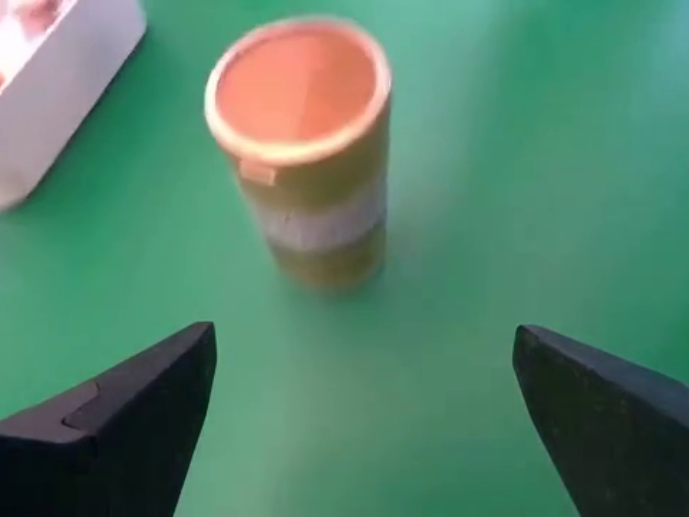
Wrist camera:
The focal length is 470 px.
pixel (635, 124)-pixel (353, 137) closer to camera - Pixel (353, 137).
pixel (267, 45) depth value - 0.156 m.
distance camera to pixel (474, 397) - 0.208 m.
